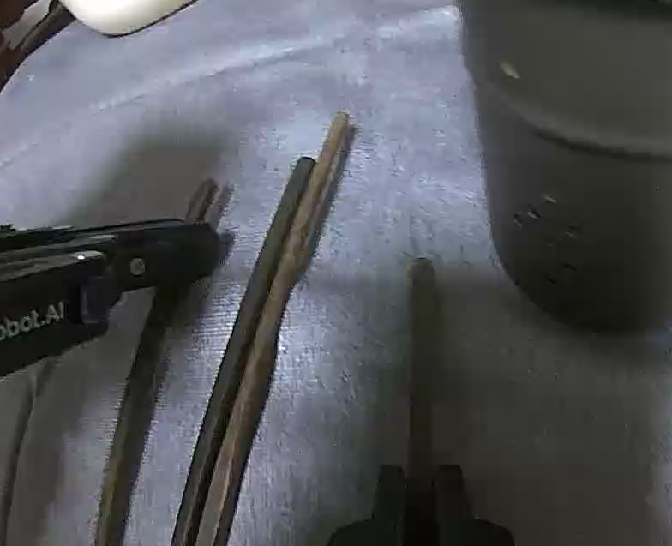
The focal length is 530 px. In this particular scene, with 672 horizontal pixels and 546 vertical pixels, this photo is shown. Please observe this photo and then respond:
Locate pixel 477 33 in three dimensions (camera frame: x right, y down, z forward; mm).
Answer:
(22, -41, 80)

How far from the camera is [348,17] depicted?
0.255m

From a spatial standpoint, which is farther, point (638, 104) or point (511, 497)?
point (511, 497)

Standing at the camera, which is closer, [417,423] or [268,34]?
[417,423]

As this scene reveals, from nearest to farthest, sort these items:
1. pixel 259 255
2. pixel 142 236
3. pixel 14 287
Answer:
pixel 14 287 → pixel 142 236 → pixel 259 255

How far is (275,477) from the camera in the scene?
134mm

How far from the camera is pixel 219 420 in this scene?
0.148 metres

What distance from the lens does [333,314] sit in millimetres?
155

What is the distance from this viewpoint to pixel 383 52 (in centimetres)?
22.5

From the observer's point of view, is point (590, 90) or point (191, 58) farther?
point (191, 58)

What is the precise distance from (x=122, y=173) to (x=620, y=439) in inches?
9.38

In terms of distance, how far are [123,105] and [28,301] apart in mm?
232

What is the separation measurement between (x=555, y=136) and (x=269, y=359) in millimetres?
103

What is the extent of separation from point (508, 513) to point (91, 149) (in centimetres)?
27.5

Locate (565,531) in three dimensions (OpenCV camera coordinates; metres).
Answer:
(0.052, 0.059, 0.102)

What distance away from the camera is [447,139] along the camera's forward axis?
181 millimetres

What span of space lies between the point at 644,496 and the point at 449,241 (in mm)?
91

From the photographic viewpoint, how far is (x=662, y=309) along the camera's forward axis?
0.114 meters

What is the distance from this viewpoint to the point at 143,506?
5.63 inches

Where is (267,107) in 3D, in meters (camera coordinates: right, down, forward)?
(-0.032, -0.074, 0.228)

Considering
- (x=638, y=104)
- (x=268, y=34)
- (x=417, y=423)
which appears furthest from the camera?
(x=268, y=34)

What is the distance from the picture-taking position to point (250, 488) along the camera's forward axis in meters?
0.135

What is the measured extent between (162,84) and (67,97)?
0.370 ft
